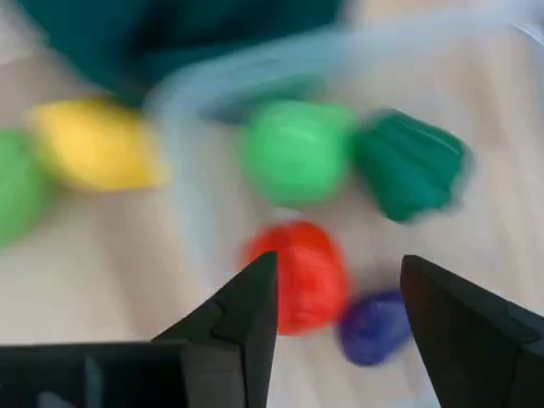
how far away is the purple toy eggplant at (374, 330) from the dark green pepper at (411, 154)
In cm, please. -> 9.1 cm.
How wide is the light green toy at (298, 132), for grasping purposes? In cm, please. -> 4.9 cm.
What would you say the width of the dark green pepper is? In cm, please. -> 4.9 cm.
